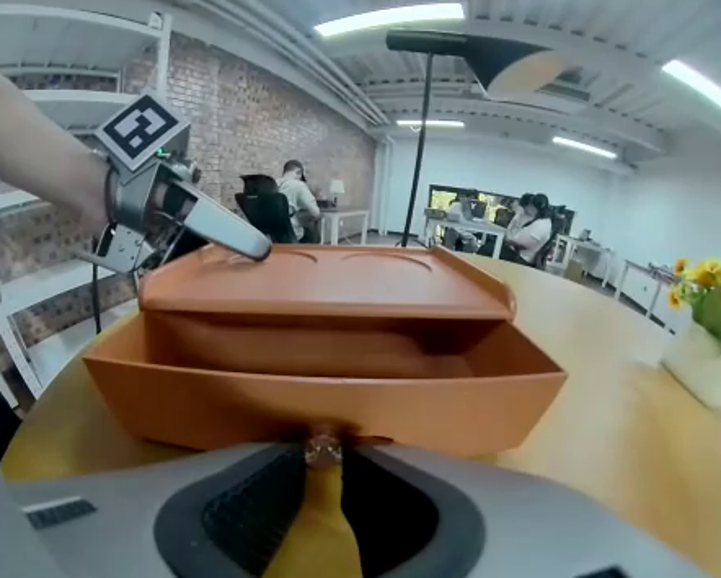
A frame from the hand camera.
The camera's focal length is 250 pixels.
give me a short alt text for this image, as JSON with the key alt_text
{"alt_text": "Open orange-brown box on a round wooden table in a shared office, seen from a robot gripper"}
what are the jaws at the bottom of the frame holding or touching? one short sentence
They're closed around a small, shiny, round knob-like part at the front of the orange-brown box.
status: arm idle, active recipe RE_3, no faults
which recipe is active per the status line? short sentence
The active recipe is RE_3.
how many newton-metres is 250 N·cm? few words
2.5 N·m
Of pixel (356, 384) and pixel (446, 159), which lies nearer to the camera? Format: JSON
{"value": "pixel (356, 384)"}
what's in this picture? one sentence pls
A gripper's view of an open orange-brown box on a wooden table, with a second gripper at its lid, yellow flowers to the right and people at desks behind.
which one closer to camera, pixel (526, 258) or pixel (118, 182)? Format: JSON
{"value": "pixel (118, 182)"}
